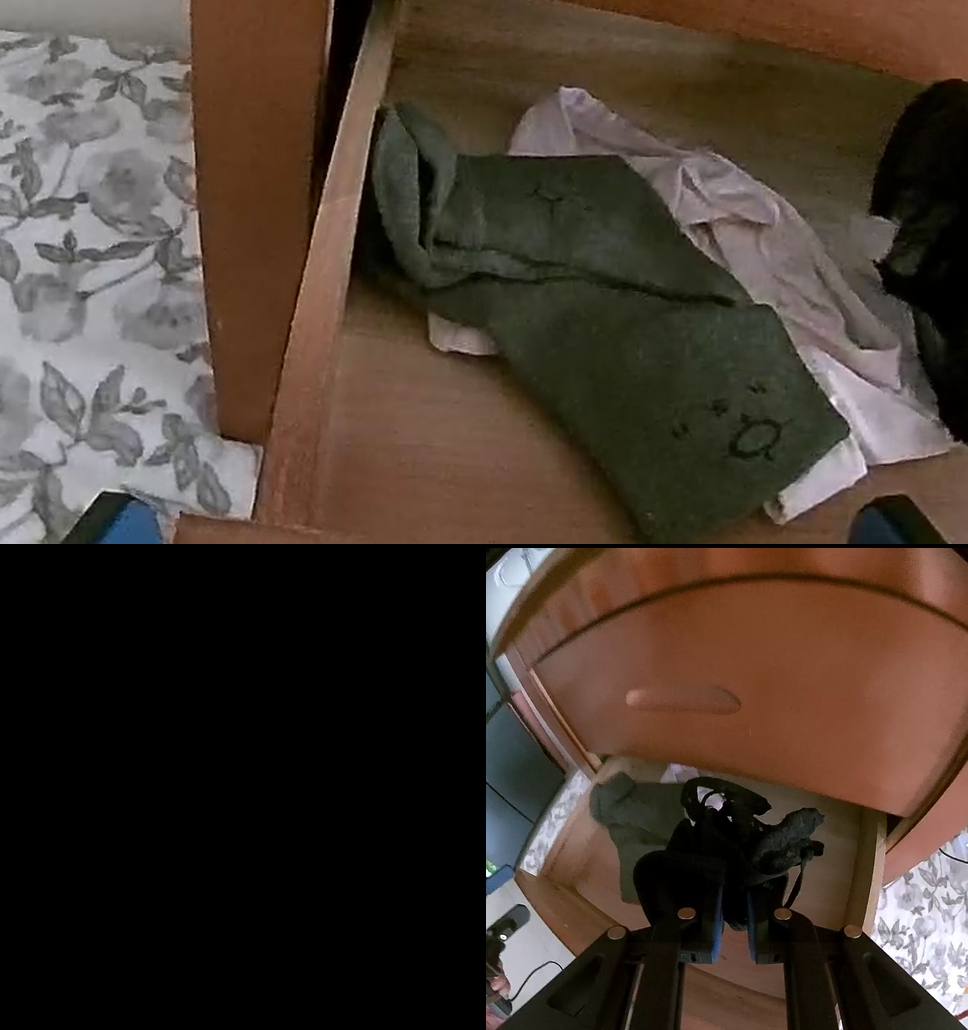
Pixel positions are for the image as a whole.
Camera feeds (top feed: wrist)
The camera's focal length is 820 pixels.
Operator: How far does the camera sit from the grey-green sock at 621,323 (centimetres)? Number only.
Robot: 26
Operator: Guess the length of the grey-green sock at 621,323. I need it in centimetres. Number only.
Robot: 17
